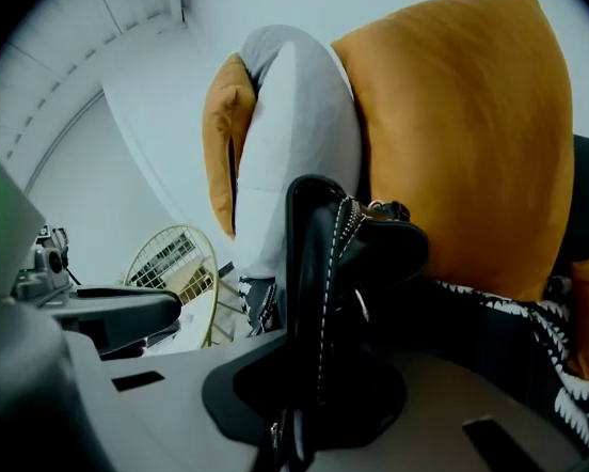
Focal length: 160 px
Please determine how far apart point (319, 144) and point (322, 104) are. In cm, please. A rough figure will do.
approx. 6 centimeters
10 centimeters — is point (354, 145) closer than that to the camera? True or false?
false
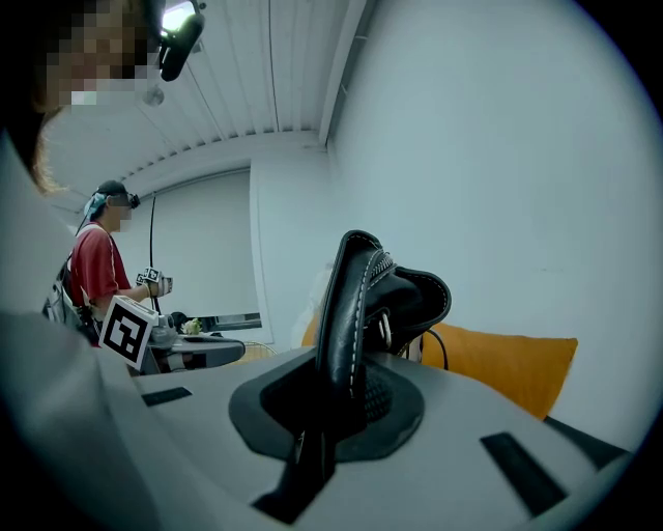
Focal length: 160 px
Please determine how far apart point (453, 198) and point (212, 190) are. In cm, please. A rough figure will do.
approx. 253 centimeters
100 centimeters — is point (257, 243) closer than that to the camera? True or false?
false
